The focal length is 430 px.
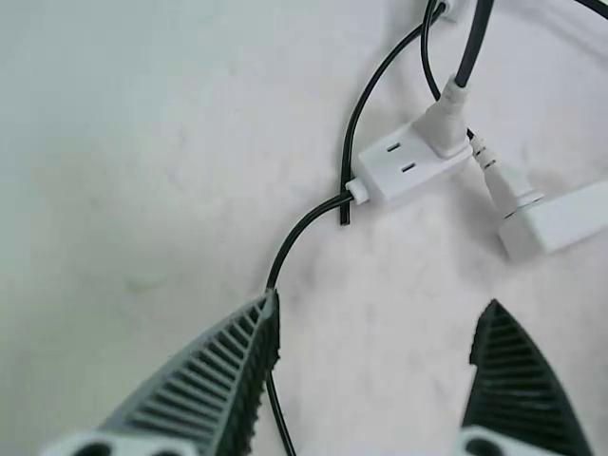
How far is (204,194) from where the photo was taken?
0.21 m

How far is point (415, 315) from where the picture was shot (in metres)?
0.19

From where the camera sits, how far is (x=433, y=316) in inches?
7.32

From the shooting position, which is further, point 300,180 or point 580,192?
point 300,180

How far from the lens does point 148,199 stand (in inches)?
8.34

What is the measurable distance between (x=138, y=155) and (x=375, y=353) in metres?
0.15

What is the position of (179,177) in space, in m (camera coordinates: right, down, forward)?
(-0.062, -0.026, 0.214)

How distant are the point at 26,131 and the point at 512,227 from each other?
245 mm

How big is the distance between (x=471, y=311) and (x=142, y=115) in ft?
0.62

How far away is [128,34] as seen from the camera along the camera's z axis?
24.4 centimetres

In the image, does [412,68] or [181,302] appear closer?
[181,302]

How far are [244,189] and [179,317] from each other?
67 millimetres

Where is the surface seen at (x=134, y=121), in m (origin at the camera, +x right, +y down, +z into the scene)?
(-0.088, -0.057, 0.226)

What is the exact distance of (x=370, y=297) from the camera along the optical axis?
7.49 inches

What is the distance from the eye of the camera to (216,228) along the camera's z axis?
20.5 centimetres

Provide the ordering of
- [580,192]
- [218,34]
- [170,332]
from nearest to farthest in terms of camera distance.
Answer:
[580,192], [170,332], [218,34]

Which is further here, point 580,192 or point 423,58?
point 423,58

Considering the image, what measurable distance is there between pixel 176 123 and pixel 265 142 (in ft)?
0.16

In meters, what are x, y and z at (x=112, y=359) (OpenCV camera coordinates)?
(-0.083, 0.057, 0.189)

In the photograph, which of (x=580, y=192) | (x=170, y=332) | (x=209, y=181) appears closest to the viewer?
(x=580, y=192)

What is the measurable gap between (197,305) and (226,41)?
0.14 meters

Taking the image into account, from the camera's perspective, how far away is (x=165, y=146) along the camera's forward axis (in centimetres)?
22.0

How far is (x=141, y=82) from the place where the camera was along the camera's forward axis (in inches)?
9.19
